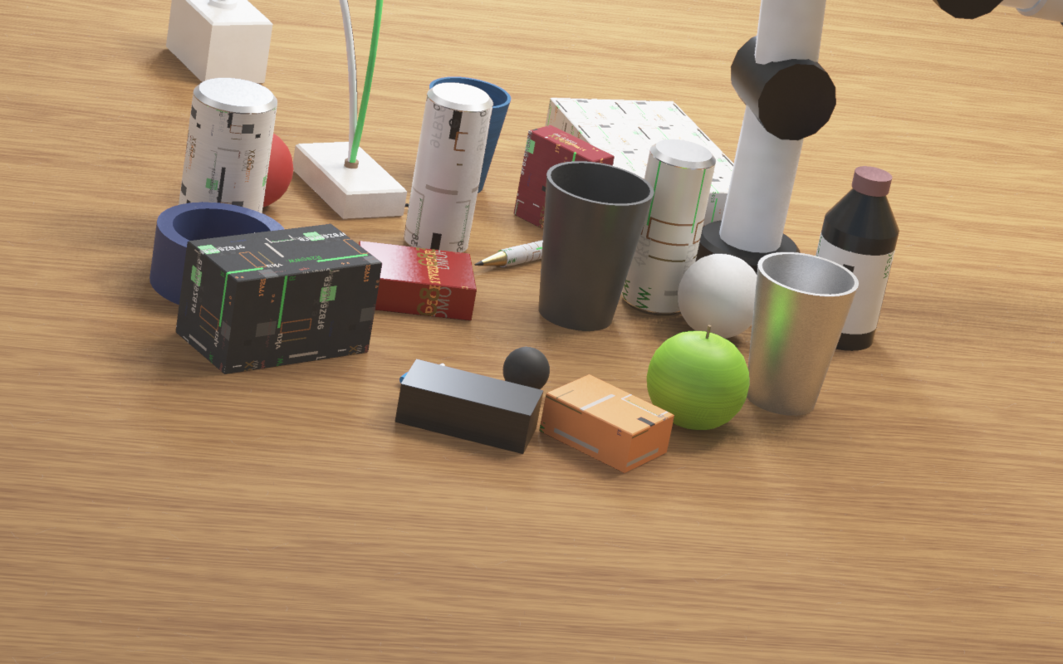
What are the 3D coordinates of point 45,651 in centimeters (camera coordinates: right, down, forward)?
(-29.2, 19.2, 183.7)

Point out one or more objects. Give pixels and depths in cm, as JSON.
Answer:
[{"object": "box", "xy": [277, 297], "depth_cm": 221.1}, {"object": "can", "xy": [448, 168], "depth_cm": 243.2}]

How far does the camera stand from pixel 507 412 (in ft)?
7.12

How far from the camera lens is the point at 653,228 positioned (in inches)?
94.74

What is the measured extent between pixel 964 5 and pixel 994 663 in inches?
24.02

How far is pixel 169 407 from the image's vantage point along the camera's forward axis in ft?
7.06

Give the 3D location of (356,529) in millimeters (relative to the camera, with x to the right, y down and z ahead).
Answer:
(-116, 132, 2038)

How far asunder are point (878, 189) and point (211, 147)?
1.711 feet

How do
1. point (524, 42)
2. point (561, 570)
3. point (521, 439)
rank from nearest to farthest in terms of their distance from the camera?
point (561, 570) → point (521, 439) → point (524, 42)

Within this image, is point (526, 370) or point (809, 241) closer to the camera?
point (526, 370)

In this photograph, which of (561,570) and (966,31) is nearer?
(561,570)

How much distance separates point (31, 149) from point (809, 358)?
68.8cm

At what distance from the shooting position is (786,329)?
2275mm

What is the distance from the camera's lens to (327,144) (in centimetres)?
258.3

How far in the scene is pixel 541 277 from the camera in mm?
2392

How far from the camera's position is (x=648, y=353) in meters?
2.37

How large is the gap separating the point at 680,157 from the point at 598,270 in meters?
0.11

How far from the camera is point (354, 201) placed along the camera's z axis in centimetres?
250.1
